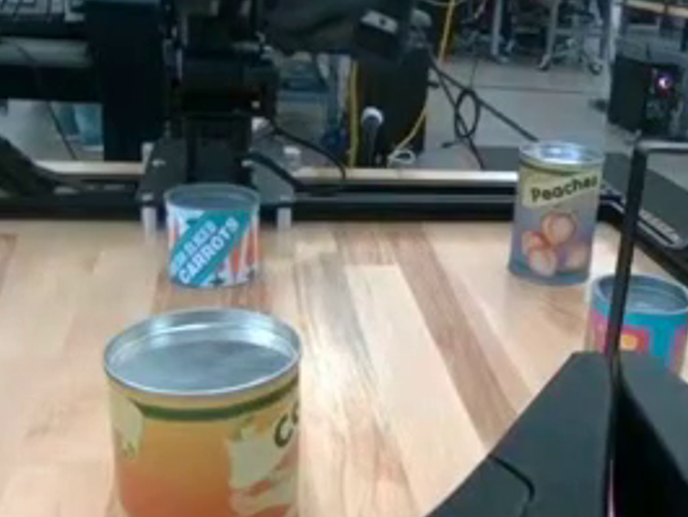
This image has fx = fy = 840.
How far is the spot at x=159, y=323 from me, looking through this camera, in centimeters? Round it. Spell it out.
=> Thirty-three centimetres.
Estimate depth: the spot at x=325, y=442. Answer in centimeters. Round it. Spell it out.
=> Forty-four centimetres.
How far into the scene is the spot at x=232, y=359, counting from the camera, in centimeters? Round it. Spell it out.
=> Thirty-two centimetres.
